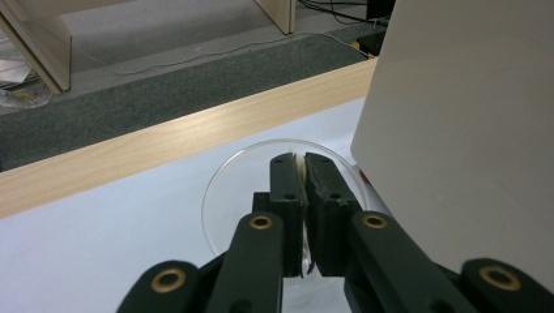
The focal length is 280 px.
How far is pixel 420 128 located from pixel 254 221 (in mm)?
111

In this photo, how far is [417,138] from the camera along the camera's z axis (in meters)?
0.148

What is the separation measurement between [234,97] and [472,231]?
1.258 m

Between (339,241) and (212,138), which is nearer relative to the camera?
(339,241)

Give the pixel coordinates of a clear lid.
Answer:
(225, 196)

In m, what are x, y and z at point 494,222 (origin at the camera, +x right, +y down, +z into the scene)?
(0.093, 0.028, 0.120)

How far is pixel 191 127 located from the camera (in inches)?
12.01

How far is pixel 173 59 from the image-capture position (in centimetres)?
150.6

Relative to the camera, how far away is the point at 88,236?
0.211 meters

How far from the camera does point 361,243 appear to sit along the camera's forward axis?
0.213 ft

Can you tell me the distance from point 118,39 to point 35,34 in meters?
0.411

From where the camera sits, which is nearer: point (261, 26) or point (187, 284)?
point (187, 284)

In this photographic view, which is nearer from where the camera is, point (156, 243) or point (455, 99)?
point (455, 99)

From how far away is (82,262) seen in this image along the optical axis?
0.199 metres

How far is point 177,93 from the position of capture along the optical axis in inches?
52.75

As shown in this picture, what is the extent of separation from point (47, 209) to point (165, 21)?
6.019 feet

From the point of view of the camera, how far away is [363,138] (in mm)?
198

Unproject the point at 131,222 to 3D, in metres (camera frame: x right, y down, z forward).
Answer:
(-0.112, 0.051, 0.217)
